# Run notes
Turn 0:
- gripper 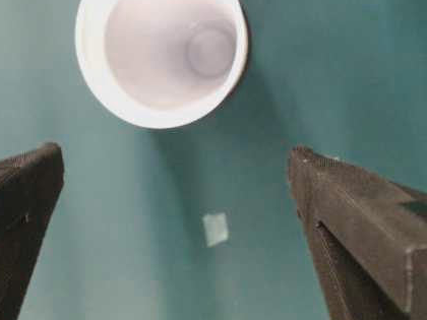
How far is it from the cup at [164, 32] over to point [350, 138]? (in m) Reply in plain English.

approx 0.119 m

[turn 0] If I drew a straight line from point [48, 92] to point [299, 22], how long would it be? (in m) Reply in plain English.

roughly 0.147 m

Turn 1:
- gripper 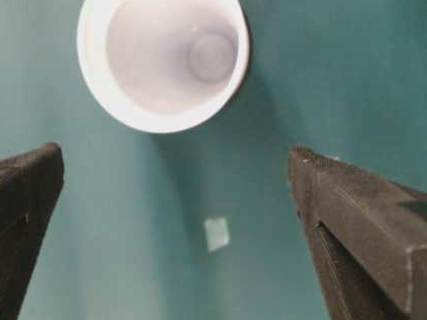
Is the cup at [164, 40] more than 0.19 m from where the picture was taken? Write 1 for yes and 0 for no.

1

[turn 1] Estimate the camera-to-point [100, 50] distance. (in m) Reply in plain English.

About 0.280 m from the camera.

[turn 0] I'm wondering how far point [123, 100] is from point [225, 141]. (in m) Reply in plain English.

That's roughly 0.091 m.

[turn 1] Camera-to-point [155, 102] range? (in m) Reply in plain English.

The camera is 0.302 m from point [155, 102].

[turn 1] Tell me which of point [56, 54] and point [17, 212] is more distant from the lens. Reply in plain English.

The farther one is point [56, 54].

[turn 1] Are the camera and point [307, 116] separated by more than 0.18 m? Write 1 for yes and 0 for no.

1

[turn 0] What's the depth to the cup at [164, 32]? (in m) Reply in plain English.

Depth: 0.321 m.

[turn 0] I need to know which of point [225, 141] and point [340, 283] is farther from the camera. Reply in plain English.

My answer is point [225, 141].

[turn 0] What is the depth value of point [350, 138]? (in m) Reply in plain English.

Point [350, 138] sits about 0.356 m away.

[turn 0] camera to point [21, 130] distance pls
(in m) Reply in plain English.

I'd say 0.362 m.

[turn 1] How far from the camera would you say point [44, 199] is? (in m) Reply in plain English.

I'd estimate 0.114 m.

